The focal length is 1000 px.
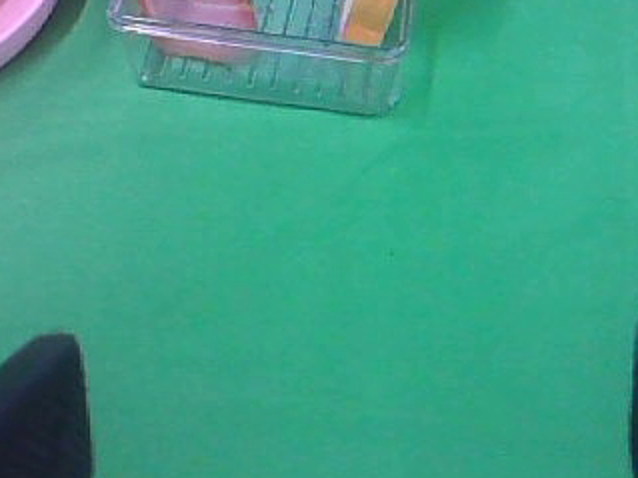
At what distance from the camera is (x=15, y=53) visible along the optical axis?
0.457 m

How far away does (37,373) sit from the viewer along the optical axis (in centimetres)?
10.6

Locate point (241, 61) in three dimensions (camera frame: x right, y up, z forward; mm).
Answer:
(-35, 79, 438)

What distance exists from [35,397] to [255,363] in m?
0.289

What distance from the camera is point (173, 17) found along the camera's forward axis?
46.5 centimetres

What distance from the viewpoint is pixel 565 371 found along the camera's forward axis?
1.285 ft

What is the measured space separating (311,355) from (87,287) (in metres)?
0.094

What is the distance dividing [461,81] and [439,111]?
0.023 metres

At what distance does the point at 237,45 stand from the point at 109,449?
17.3 cm

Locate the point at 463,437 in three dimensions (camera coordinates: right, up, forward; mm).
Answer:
(53, -72, 376)

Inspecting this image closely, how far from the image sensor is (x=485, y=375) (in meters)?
0.390

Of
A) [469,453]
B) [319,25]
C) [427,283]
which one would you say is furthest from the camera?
[319,25]

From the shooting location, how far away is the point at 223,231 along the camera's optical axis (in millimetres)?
423

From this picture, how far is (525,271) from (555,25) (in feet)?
0.498

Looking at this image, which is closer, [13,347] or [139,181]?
[13,347]

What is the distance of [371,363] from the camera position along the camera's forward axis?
391 millimetres

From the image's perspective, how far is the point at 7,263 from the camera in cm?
41.1

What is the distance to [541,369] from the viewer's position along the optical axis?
1.286ft

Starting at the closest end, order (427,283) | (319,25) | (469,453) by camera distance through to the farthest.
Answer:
(469,453) < (427,283) < (319,25)

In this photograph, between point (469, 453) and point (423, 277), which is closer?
point (469, 453)

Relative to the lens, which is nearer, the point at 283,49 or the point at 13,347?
the point at 13,347

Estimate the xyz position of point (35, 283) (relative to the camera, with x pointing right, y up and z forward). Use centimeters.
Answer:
(-11.3, -1.7, 40.6)

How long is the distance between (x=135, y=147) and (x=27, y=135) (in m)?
0.048
